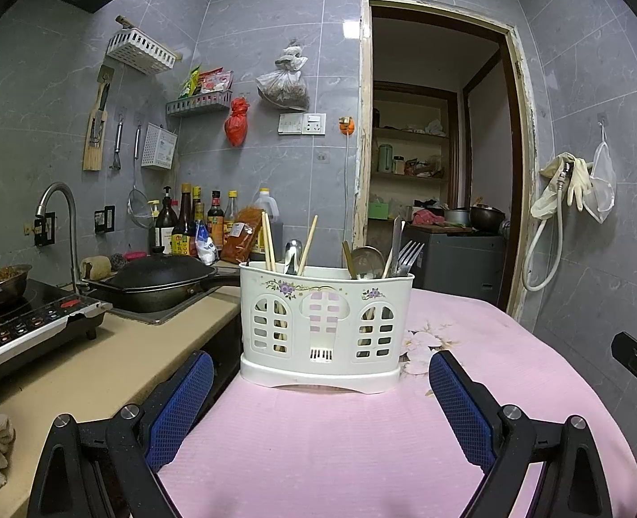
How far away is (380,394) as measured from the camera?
0.881ft

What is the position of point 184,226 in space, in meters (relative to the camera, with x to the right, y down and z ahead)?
(-0.441, -0.111, 0.824)

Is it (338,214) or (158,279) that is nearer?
(158,279)

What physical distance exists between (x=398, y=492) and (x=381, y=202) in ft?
7.314

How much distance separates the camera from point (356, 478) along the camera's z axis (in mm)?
155

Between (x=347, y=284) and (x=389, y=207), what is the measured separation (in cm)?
208.6

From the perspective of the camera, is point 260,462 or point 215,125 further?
point 215,125

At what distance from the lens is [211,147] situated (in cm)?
97.7

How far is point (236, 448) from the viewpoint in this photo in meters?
0.177

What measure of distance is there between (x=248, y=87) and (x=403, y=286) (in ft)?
3.388

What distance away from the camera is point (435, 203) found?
2098 millimetres

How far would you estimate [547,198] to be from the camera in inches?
29.43

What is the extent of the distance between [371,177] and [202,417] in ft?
7.314

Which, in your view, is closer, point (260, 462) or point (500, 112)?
point (260, 462)

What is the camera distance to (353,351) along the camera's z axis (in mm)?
265

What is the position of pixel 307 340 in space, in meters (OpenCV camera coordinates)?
(-0.010, 0.081, 0.264)

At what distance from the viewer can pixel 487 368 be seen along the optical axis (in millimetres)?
310

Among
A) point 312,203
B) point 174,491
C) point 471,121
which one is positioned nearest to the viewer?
point 174,491

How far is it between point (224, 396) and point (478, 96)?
7.353 ft

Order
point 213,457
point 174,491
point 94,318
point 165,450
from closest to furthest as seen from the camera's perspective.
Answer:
1. point 165,450
2. point 174,491
3. point 213,457
4. point 94,318

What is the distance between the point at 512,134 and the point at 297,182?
1.002 metres

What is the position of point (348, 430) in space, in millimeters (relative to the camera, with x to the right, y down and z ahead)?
(27, 154, 212)

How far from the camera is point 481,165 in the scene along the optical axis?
161.6 cm
